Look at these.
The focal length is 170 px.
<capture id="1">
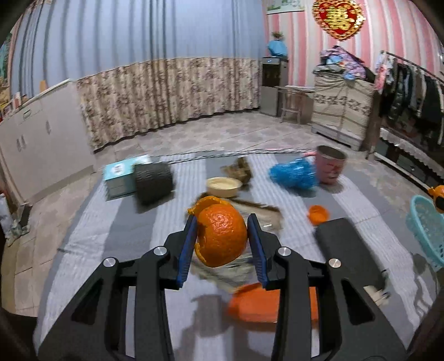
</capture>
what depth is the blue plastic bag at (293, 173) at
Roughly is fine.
31 centimetres

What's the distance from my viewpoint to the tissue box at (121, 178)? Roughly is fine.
30 centimetres

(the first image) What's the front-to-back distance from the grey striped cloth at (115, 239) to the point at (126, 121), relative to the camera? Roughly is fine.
161 centimetres

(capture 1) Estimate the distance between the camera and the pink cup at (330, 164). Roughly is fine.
31 centimetres

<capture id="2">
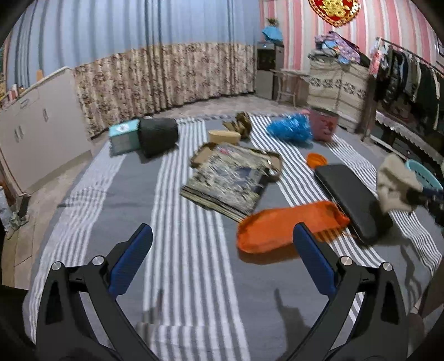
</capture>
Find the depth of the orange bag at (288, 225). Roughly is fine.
17 centimetres

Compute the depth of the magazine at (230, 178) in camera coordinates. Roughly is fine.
23 centimetres

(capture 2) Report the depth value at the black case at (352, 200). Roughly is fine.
19 centimetres

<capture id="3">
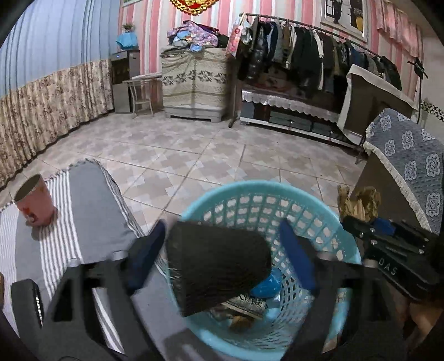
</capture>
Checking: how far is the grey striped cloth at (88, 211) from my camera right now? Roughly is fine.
21 centimetres

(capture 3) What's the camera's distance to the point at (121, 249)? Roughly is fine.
18 centimetres

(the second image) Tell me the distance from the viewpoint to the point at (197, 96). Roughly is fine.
238 centimetres

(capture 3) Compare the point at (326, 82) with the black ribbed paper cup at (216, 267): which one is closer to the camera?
The black ribbed paper cup at (216, 267)

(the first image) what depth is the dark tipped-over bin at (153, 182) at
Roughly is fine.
29 centimetres

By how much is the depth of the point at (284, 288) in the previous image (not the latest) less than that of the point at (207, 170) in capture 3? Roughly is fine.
103 centimetres

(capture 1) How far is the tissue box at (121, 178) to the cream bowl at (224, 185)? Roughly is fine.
20 centimetres

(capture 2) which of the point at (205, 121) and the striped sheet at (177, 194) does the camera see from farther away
The point at (205, 121)

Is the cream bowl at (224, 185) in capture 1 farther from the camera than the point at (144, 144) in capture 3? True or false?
False

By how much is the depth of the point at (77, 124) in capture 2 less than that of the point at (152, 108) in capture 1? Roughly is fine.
86 centimetres

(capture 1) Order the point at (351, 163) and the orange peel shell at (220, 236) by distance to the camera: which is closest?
The orange peel shell at (220, 236)

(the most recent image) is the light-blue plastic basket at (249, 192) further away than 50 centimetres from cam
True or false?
False

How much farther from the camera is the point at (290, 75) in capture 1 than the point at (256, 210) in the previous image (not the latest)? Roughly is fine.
213 centimetres

